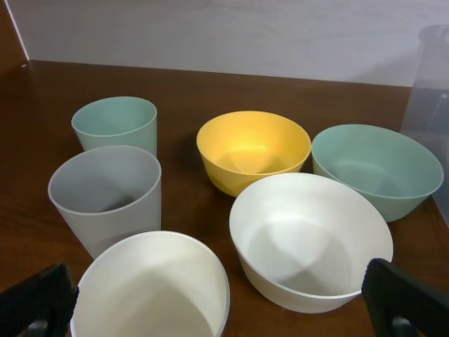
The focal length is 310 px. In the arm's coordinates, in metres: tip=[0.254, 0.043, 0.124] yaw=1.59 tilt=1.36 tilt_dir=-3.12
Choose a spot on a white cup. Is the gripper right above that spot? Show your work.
White cup: at (104, 190)
Going straight down, the gripper lands: below the image
Gap right in the image ≈ -0.102 m
Gap up in the image ≈ 0.138 m
Image right, in the arm's axes = (cos(yaw), sin(yaw)) = (cos(1.59), sin(1.59)) = (-0.019, 1.000)
Image up, in the arm's axes = (-sin(yaw), cos(yaw)) = (-1.000, -0.019)
Move = gap right × image right + gap up × image up = -0.102 × (-0.019, 1.000) + 0.138 × (-1.000, -0.019) = (-0.136, -0.105) m
New position = tip + move = (0.254, 0.043) + (-0.136, -0.105) = (0.118, -0.062) m
Distance to move = √((-0.136)² + (-0.105)²) = 0.172 m
Lined up (within 0.02 m)? 0.172 ≥ 0.02, so no
